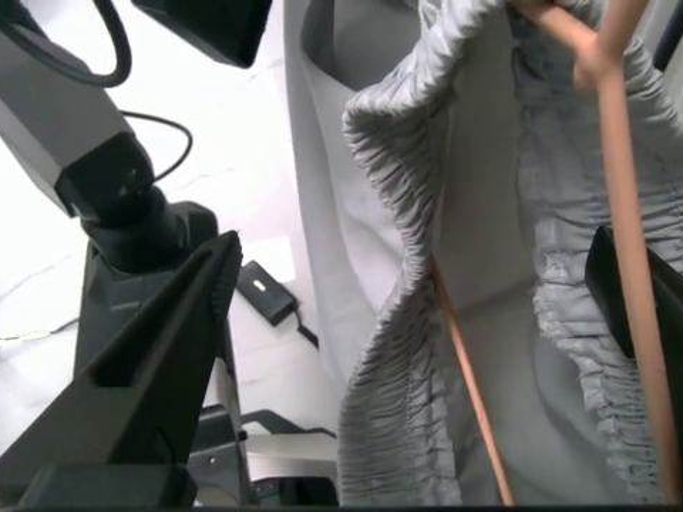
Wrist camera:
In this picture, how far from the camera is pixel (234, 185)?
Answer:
Around 161 centimeters.
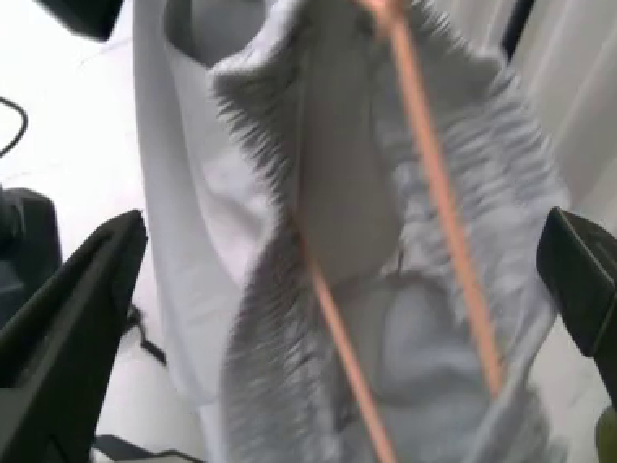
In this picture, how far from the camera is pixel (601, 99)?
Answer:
Around 126 centimeters.
